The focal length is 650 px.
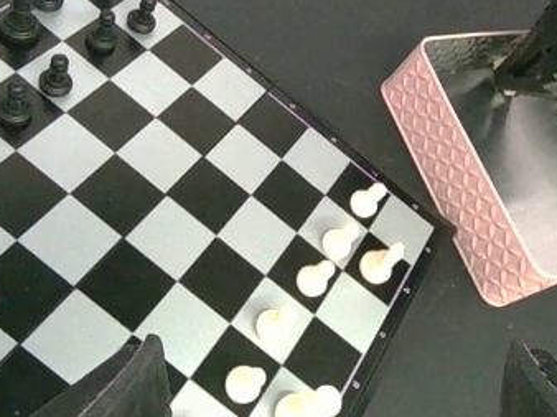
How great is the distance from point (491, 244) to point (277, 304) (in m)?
0.14

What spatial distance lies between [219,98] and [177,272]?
0.11 m

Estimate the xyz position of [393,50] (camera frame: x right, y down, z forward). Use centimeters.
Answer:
(8.4, -11.6, 46.2)

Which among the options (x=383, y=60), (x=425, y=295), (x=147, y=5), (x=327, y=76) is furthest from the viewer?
(x=383, y=60)

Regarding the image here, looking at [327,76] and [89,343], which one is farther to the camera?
[327,76]

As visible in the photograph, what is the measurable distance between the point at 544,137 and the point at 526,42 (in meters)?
0.08

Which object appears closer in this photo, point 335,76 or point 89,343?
point 89,343

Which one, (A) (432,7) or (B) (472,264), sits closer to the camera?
(B) (472,264)

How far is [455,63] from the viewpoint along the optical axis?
1.509 ft

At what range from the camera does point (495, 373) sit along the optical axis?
0.37 metres

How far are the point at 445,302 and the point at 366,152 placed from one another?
0.10m

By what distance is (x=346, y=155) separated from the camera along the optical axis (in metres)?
0.38

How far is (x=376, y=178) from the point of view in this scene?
381mm

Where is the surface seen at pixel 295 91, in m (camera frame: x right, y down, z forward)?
(0.011, -0.075, 0.409)

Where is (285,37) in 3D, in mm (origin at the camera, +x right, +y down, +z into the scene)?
(5, -114, 426)

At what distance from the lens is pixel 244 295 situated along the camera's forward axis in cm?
31.9

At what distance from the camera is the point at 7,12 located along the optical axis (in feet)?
1.12

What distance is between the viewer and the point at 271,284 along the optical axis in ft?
1.07

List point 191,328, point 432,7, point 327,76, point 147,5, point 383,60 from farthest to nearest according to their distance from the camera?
point 432,7, point 383,60, point 327,76, point 147,5, point 191,328

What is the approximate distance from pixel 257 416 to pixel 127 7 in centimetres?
23.2

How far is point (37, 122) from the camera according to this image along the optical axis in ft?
1.04

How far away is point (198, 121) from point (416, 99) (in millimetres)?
145

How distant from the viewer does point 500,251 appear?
0.37m
